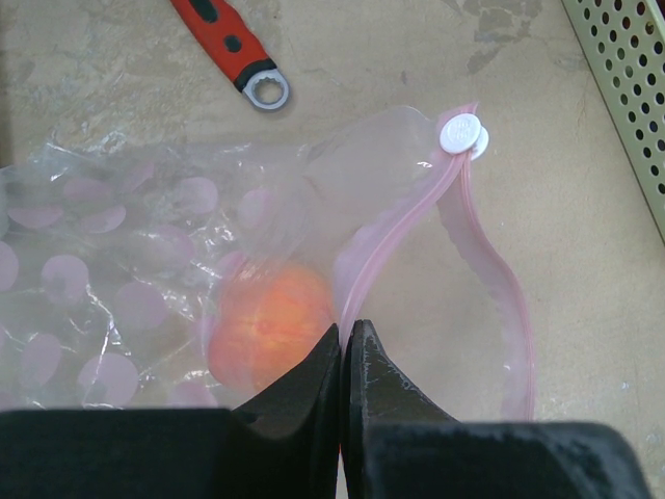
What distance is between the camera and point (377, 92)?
344 millimetres

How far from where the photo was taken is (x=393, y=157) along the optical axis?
0.332m

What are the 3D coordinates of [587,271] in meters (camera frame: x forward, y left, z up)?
(0.327, -0.198, -0.017)

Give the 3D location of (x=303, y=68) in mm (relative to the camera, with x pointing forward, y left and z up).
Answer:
(345, 21, 139)

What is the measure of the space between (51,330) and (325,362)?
273 mm

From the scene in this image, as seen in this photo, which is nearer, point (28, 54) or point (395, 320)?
point (395, 320)

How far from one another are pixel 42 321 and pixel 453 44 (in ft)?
1.173

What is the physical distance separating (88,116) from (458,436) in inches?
14.69

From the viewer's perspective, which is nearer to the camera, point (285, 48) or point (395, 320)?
point (395, 320)

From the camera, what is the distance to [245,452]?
0.037 metres

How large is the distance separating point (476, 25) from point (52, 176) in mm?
339

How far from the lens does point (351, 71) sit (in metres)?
0.346

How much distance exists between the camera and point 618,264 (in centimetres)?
32.8

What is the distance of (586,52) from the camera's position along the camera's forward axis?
0.344m

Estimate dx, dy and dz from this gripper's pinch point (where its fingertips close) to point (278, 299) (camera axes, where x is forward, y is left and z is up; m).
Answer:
(0.110, 0.037, -0.003)

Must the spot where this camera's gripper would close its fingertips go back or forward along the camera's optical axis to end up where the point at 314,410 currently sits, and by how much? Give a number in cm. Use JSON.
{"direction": "back", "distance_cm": 7.1}

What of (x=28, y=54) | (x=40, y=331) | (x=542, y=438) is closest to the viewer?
(x=542, y=438)

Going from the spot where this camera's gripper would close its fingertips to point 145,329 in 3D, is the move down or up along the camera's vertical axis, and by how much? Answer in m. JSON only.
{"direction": "down", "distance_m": 0.026}

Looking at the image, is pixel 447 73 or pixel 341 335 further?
pixel 447 73

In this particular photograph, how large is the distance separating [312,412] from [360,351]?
3.6 centimetres

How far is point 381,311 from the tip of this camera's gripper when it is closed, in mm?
178

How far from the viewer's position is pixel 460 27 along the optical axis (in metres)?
0.352

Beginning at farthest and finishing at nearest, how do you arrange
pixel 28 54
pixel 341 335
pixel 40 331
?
pixel 28 54
pixel 40 331
pixel 341 335

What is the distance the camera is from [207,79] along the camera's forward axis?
343 mm

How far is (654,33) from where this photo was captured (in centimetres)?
27.2

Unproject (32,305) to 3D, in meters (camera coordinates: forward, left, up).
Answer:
(0.308, 0.194, -0.036)

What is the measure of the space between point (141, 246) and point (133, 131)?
8.8cm
